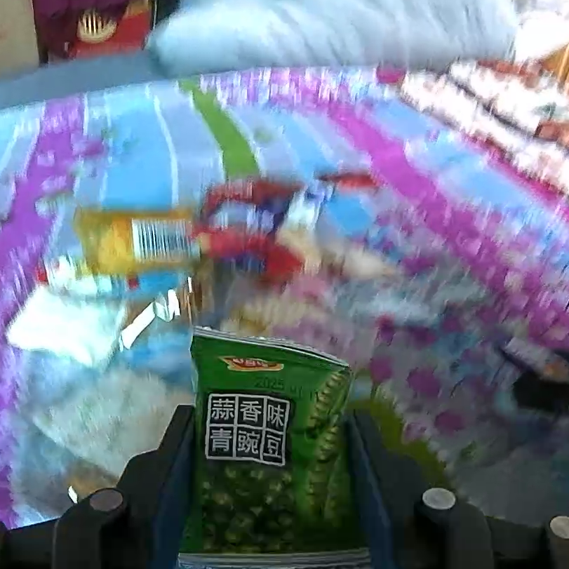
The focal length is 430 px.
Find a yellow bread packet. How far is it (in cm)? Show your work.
Pixel: (123, 243)
Edges: (135, 210), (135, 273)
Size in pixels = 273 - 210 = 63 px
Actual size ~ 4.4 cm
Distance from the camera = focal length * actual size / size in pixels = 430 * 4.4 / 63 = 30.0 cm
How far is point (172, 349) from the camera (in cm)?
26.5
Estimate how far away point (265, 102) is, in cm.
65.1
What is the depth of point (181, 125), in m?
0.56
